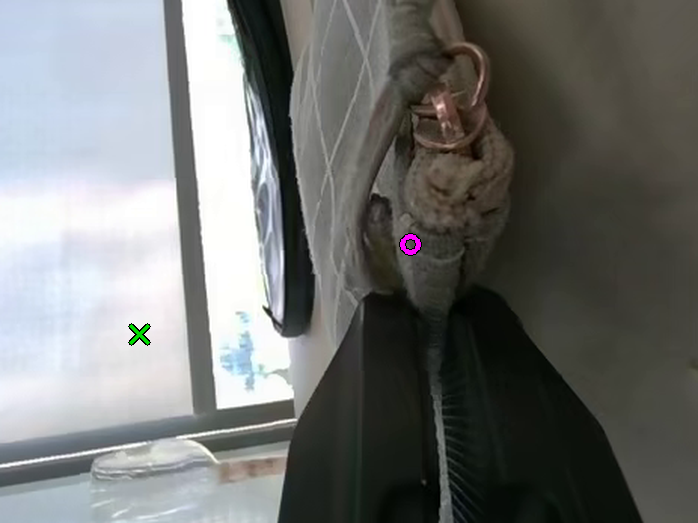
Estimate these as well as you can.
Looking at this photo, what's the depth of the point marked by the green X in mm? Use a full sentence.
The point marked by the green X appears at a camera distance of 847 mm.
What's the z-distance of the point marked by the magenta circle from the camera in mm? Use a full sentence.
In this image, the depth of the point marked by the magenta circle is roughly 76 mm.
